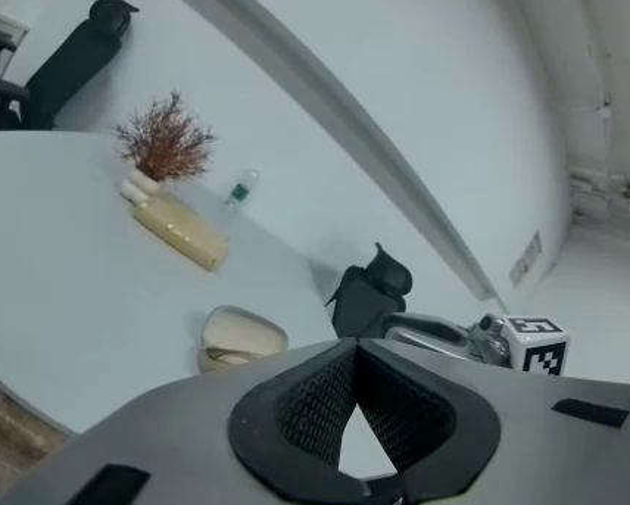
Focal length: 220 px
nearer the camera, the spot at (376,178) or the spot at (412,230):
spot at (376,178)
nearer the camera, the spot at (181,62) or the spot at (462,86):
spot at (181,62)
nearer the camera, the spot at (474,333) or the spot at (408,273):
spot at (474,333)
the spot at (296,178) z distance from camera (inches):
40
